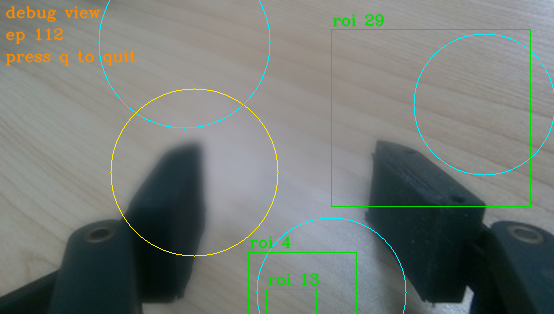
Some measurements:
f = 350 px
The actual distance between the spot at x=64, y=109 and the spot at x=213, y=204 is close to 0.093m.
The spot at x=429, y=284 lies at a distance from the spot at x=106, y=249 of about 0.064m.
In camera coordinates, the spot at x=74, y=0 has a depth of 0.207m.
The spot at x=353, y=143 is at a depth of 0.124m.
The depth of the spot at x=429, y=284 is 0.074m.
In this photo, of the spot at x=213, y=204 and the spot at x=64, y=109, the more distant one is the spot at x=64, y=109.
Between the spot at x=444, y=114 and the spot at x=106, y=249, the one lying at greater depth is the spot at x=444, y=114.
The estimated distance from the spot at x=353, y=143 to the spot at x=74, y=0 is 0.197m.
